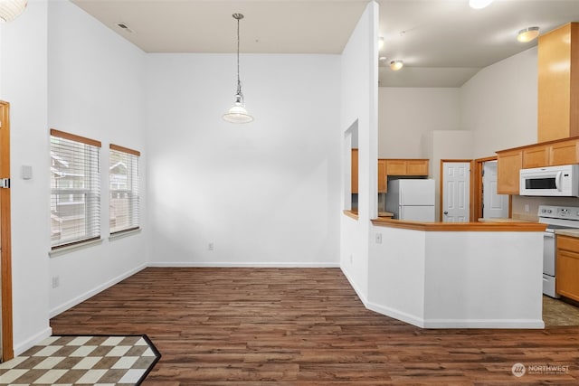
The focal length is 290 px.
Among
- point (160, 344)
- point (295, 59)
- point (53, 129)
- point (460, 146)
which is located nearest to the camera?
point (160, 344)

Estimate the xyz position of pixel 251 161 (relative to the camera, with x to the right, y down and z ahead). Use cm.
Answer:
(-69, -57, 524)

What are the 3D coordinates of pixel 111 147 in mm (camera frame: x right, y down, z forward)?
(-2627, -668, 4297)

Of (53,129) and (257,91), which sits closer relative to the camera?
(53,129)

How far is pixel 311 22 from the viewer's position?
408 centimetres

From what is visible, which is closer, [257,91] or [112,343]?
[112,343]

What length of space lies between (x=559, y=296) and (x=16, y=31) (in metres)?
6.56

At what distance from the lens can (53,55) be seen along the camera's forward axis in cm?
331

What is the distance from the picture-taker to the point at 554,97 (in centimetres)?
424

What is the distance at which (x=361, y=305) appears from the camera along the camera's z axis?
353 centimetres

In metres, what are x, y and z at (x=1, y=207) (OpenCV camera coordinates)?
(-2.35, 0.12, 2.37)

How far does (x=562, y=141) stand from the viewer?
3.82m

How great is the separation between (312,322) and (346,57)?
4016 millimetres

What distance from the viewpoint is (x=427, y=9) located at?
3643 millimetres

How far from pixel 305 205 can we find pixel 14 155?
386cm

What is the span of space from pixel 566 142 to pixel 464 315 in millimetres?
2724

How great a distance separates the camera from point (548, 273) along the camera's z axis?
12.6 ft

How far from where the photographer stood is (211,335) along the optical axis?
283 cm

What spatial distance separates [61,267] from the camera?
338cm

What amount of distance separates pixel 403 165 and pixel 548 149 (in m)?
2.51

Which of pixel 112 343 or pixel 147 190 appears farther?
pixel 147 190

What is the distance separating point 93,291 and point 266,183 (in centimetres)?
299

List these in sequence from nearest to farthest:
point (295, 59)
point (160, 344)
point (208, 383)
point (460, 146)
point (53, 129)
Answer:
point (208, 383), point (160, 344), point (53, 129), point (295, 59), point (460, 146)
